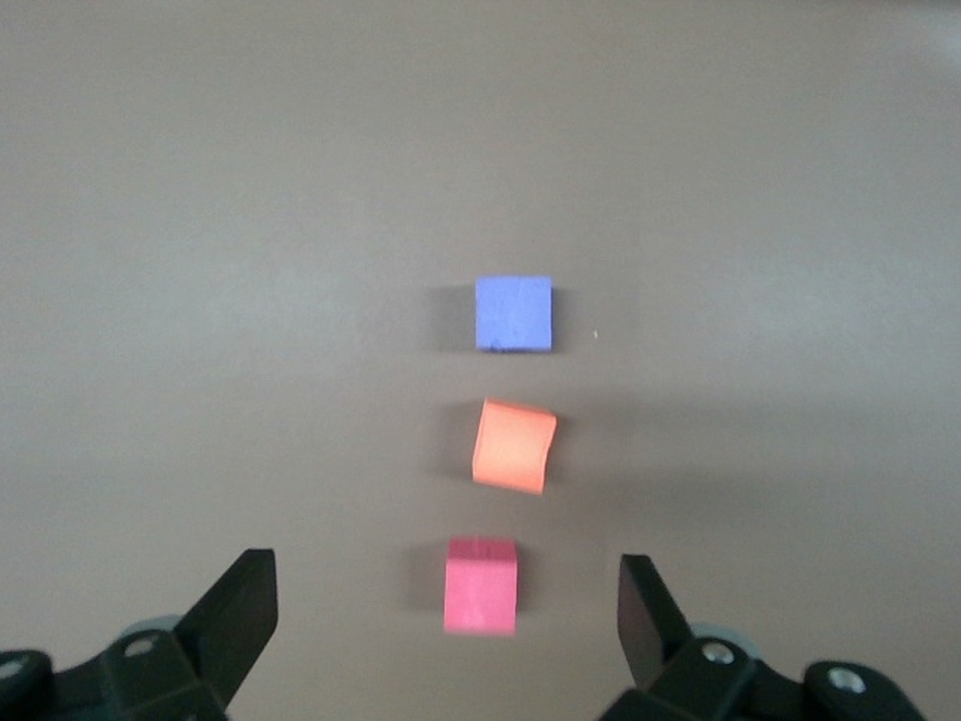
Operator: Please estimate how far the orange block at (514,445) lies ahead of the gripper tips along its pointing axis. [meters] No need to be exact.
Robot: 0.33 meters
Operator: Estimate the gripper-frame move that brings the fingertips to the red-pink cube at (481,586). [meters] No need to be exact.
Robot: 0.01 meters right; 0.15 meters down; 0.31 meters forward
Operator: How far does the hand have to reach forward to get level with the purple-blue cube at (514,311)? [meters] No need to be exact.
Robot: 0.32 meters
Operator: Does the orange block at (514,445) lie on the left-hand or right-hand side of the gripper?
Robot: right
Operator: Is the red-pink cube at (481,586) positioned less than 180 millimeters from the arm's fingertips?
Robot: nope
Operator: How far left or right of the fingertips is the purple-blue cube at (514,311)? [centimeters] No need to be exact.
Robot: 3 centimeters right
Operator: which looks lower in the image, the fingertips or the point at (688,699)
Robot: the point at (688,699)
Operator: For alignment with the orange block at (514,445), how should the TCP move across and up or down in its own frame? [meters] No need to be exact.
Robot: 0.03 meters right; 0.03 meters down
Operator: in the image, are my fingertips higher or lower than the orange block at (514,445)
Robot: lower
